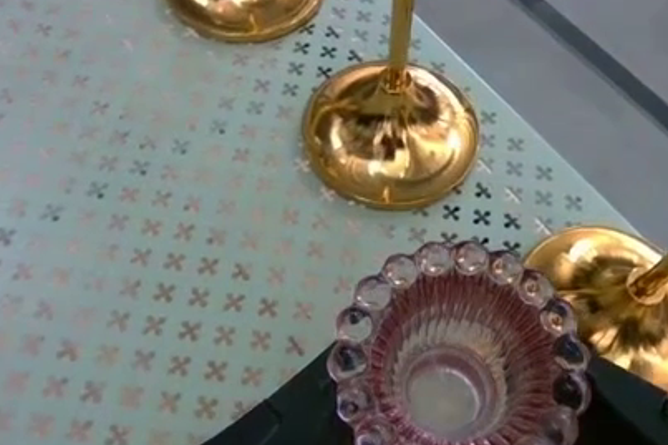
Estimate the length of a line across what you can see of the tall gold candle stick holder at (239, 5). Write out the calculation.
True size ≈ 6.0 cm
Edge pixels: (171, 7), (319, 7)
Size in the image = 319 − 171 = 148 px
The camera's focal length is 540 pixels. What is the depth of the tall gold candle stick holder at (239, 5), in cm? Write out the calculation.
Distance from the camera = focal length × true size / size in the image = 540 × 6.0 / 148 = 21.9 cm
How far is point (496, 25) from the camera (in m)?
1.592
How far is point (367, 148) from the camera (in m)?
0.188
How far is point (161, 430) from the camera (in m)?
0.157
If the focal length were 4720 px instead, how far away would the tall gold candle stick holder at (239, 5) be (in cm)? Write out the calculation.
Distance from the camera = focal length × true size / size in the image = 4720 × 6.0 / 148 = 191.4 cm
